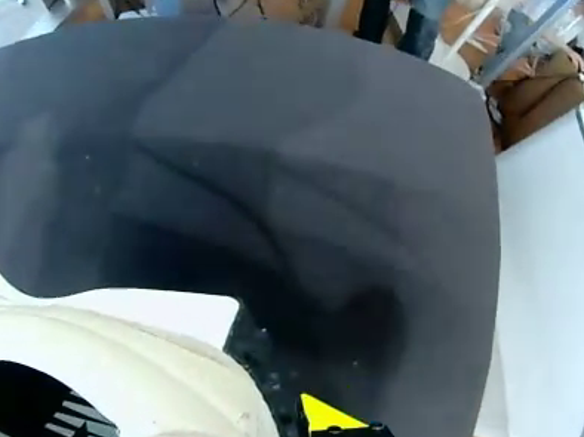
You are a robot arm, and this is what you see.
Q1. What distance separates point (383, 134) from the camera? Reply in plain English.
A1. It's about 18.3 in away.

Q2. Which is the more distant of point (328, 22) and point (214, 212)? Reply in plain English.
A2. Point (328, 22).

Q3. Can you tell how far point (174, 288) is from the camera? Reply in plain English.
A3. Maybe 14.1 in.

Q4. How far into the scene is point (360, 414), counting from the camera? Reply in plain English.
A4. Around 13.7 in.

Q5. How much more depth does point (420, 33) have than point (469, 310)? Reply in plain English.
A5. That's about 27.2 in.

Q6. I'm wondering how far point (383, 134) is from point (174, 288). Reply in plain English.
A6. My estimate is 14.7 in.

